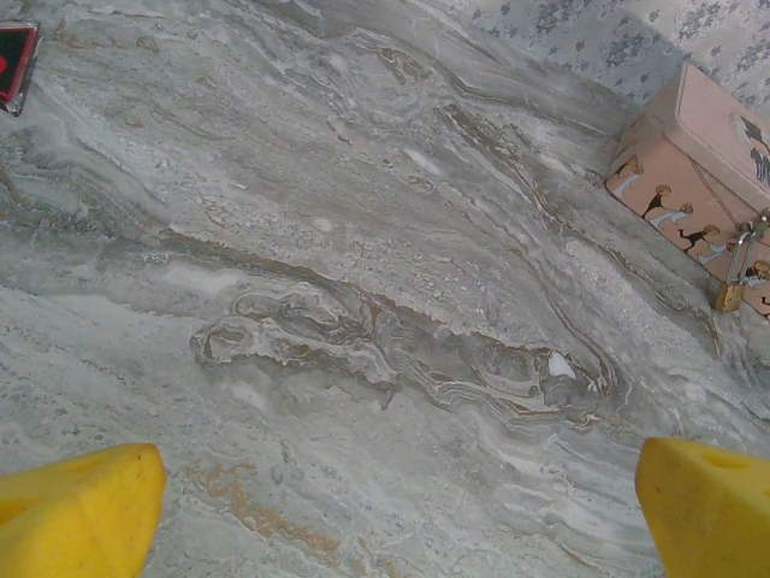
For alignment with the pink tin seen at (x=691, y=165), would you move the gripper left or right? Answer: Right.
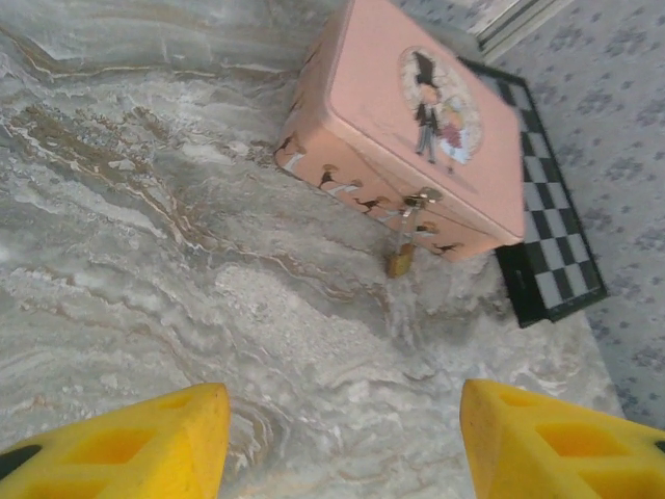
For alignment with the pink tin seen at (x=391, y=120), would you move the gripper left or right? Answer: Right.
